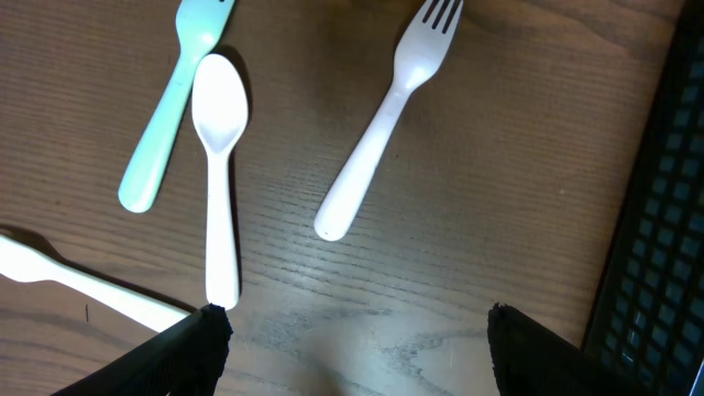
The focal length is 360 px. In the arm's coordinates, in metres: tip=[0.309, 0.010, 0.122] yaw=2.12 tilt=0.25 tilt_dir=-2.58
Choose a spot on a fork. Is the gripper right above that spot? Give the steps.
Fork: at (424, 44)
Going straight down, the gripper lands at: (354, 210)
Offset right in the image ≈ 0.037 m
Offset up in the image ≈ 0.095 m
Image right, in the arm's axes = (cos(yaw), sin(yaw)) = (cos(2.12), sin(2.12)) = (-0.522, 0.853)
Image up, in the arm's axes = (-sin(yaw), cos(yaw)) = (-0.853, -0.522)
Move = offset right · image right + offset up · image up = 0.037 · (-0.522, 0.853) + 0.095 · (-0.853, -0.522) = (-0.100, -0.018) m
Goal = tip + move = (0.309, 0.010) + (-0.100, -0.018) = (0.209, -0.008) m
Distance to move = √((-0.100)² + (-0.018)²) = 0.102 m
Lined up (within 0.02 m)? 0.102 ≥ 0.02, so no
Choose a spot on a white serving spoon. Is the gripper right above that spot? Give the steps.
White serving spoon: at (221, 109)
Going straight down, the gripper lands at: (354, 210)
Offset right in the image ≈ -0.077 m
Offset up in the image ≈ 0.060 m
Image right, in the arm's axes = (cos(yaw), sin(yaw)) = (cos(2.12), sin(2.12)) = (-0.522, 0.853)
Image up, in the arm's axes = (-sin(yaw), cos(yaw)) = (-0.853, -0.522)
Move = offset right · image right + offset up · image up = -0.077 · (-0.522, 0.853) + 0.060 · (-0.853, -0.522) = (-0.011, -0.097) m
Goal = tip + move = (0.309, 0.010) + (-0.011, -0.097) = (0.298, -0.087) m
Distance to move = √((-0.011)² + (-0.097)²) = 0.098 m
Lined up (within 0.02 m)? 0.098 ≥ 0.02, so no
